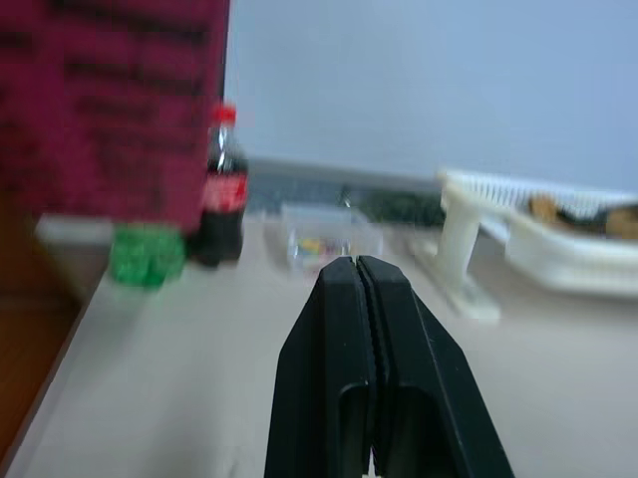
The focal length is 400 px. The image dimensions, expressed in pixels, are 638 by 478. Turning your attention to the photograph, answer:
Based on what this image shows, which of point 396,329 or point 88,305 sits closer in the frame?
point 396,329

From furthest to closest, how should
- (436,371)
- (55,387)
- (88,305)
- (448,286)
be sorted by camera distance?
(448,286) → (88,305) → (55,387) → (436,371)

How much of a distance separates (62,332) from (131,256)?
0.305 feet

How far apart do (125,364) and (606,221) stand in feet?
1.760

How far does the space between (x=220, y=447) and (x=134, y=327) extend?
4.98 inches

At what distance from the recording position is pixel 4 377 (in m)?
0.217

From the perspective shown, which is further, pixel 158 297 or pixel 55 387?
pixel 158 297

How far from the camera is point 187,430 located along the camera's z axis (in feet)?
0.688

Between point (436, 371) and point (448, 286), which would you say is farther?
point (448, 286)

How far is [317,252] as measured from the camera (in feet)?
1.417

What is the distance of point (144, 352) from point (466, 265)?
0.334 metres

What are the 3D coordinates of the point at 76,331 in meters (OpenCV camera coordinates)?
(-0.168, 0.063, 0.267)

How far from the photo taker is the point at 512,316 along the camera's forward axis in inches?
14.96

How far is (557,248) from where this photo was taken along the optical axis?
0.330 m

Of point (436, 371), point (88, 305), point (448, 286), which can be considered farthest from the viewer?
point (448, 286)

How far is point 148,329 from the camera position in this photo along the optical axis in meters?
0.287

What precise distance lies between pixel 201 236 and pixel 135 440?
0.211 meters

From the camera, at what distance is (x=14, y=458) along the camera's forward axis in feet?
0.585

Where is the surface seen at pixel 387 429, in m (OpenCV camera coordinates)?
(0.011, 0.031, 0.063)

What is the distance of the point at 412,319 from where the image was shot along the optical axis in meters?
0.069

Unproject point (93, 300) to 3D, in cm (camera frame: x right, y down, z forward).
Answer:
(-17.8, 4.8, 30.5)

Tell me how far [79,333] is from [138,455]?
0.115 meters

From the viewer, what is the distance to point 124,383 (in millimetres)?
233
